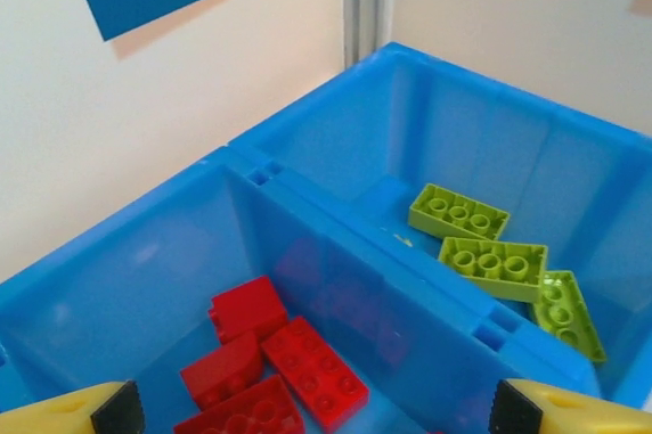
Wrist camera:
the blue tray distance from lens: 236 mm
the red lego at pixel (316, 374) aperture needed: 32 mm
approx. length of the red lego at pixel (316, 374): 65 mm
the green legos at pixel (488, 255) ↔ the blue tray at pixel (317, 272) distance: 122 mm
